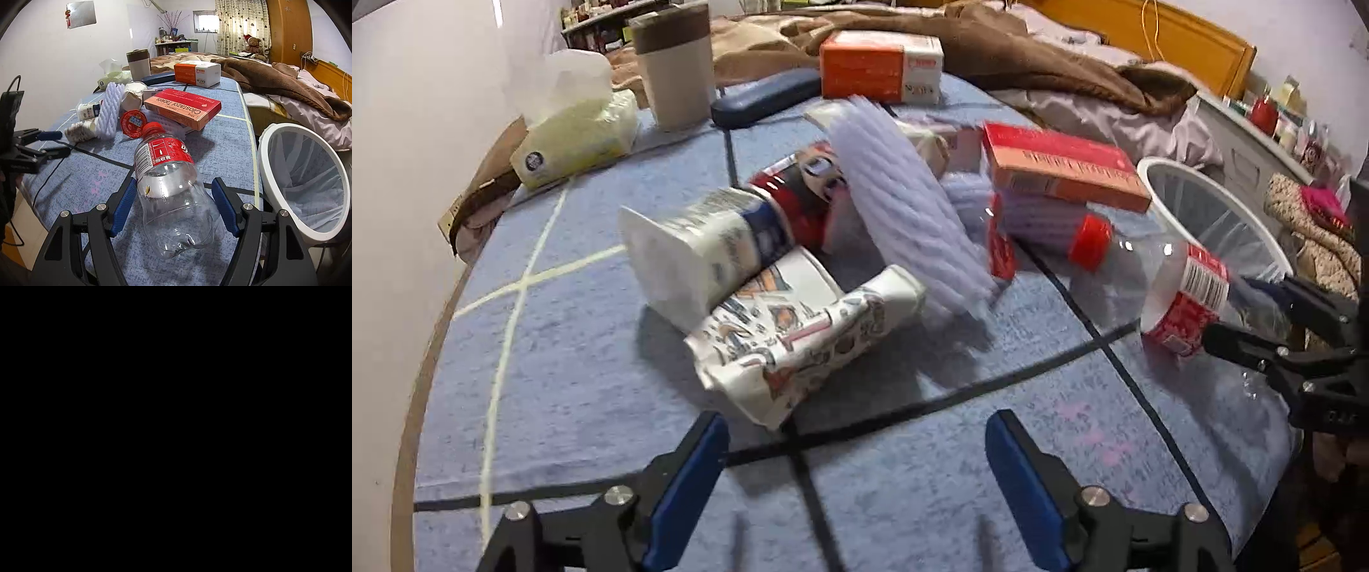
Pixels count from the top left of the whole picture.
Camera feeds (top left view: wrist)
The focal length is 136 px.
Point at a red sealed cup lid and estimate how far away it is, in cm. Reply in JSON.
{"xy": [133, 125], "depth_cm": 21.8}
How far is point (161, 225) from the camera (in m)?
0.077
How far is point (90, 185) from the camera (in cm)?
15.9
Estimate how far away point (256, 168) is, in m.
0.153
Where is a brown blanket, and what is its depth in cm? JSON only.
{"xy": [275, 83], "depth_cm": 46.7}
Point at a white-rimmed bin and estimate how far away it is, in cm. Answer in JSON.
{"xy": [271, 176], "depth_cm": 13.2}
